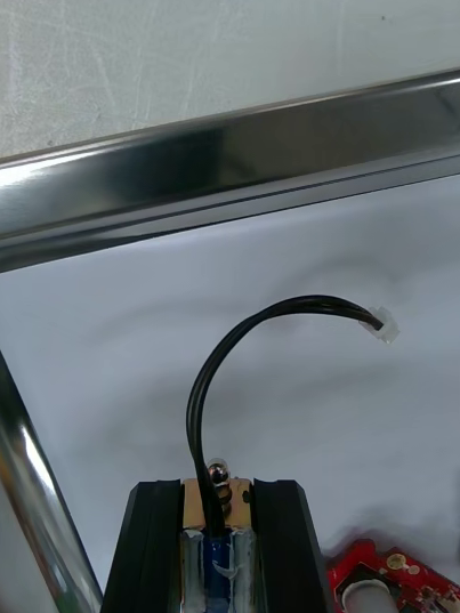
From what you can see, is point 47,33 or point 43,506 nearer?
point 47,33

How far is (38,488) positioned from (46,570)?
2.6 cm

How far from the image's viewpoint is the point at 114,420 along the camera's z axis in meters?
0.121

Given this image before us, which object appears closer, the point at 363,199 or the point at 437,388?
the point at 363,199

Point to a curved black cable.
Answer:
(250, 323)

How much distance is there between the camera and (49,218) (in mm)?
73

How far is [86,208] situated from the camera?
0.073 metres

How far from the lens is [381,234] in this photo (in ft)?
0.372

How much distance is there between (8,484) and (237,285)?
0.076 m

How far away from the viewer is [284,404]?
5.02 inches

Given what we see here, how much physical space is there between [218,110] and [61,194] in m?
0.044

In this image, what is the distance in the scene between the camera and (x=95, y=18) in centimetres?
8.8

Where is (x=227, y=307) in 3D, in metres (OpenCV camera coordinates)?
(-0.001, 0.000, 0.114)

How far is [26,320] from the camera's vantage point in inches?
4.21

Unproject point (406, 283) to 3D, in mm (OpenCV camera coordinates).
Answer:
(47, -6, 120)

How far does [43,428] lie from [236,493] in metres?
0.055

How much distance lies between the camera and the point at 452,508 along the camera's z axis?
6.01 inches

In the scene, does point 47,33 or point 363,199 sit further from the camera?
point 363,199
